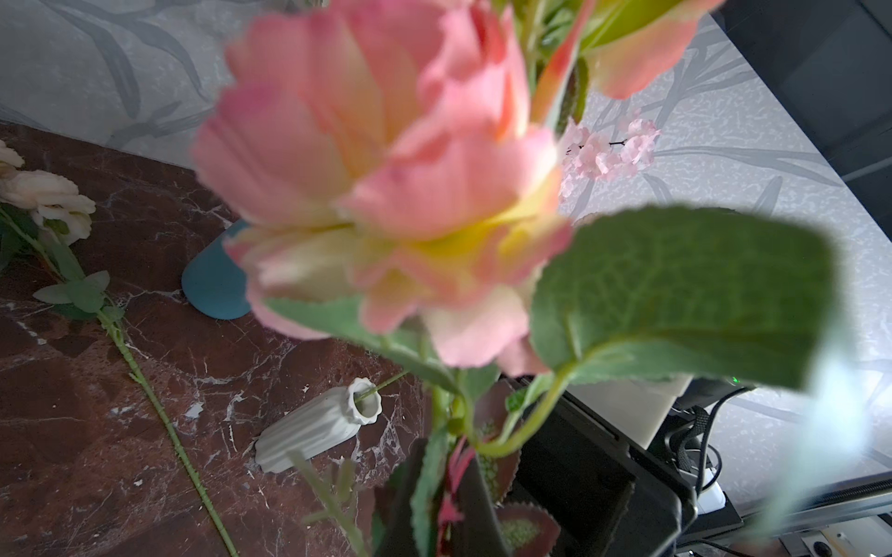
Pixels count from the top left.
A gripper closing on the white vase at [317, 426] needs an opening of about 5.8 cm.
The white vase at [317, 426] lies at a distance from the blue vase at [215, 281] of about 22.6 cm.
